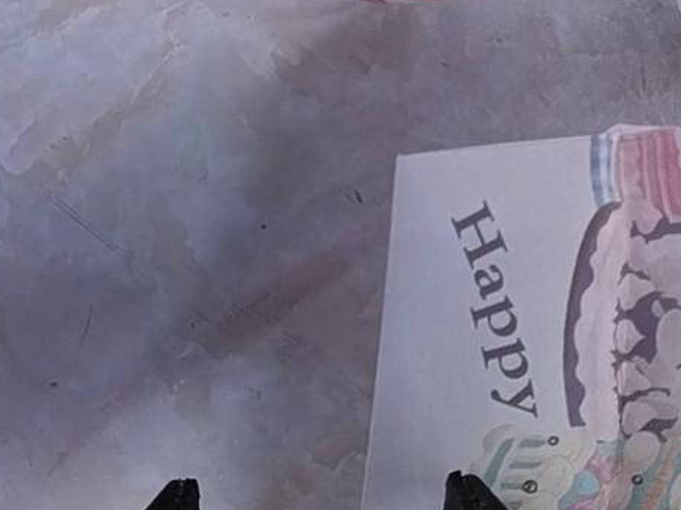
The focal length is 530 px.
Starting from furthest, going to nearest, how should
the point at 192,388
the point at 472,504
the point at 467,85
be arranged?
the point at 467,85 > the point at 192,388 > the point at 472,504

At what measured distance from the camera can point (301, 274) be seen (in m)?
0.182

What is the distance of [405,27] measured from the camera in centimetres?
20.8

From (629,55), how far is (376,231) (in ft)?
0.650

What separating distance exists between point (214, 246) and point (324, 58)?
0.278 feet

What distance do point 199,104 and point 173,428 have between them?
11.3 centimetres

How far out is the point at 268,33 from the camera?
18.9cm

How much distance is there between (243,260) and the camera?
0.177 meters

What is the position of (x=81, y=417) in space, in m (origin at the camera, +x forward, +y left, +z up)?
(0.153, 0.085, -0.054)

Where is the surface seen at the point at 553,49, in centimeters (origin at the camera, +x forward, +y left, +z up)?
(23.6, -10.8, 10.2)

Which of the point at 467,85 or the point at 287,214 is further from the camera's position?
the point at 467,85

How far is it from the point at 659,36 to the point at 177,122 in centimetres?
29.4

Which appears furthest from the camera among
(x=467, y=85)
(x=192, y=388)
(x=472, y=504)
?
(x=467, y=85)

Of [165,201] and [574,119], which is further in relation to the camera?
[574,119]

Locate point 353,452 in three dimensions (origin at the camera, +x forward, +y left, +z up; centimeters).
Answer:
(18.1, -0.5, -7.1)

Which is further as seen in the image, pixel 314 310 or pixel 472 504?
pixel 314 310

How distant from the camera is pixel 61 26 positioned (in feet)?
0.537

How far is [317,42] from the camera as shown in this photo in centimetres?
19.5

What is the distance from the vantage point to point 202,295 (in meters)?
0.171

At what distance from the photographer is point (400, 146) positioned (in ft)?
0.659

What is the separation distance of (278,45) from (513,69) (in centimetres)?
11.0

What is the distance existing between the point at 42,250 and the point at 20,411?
5.5cm

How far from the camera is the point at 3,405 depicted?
145mm
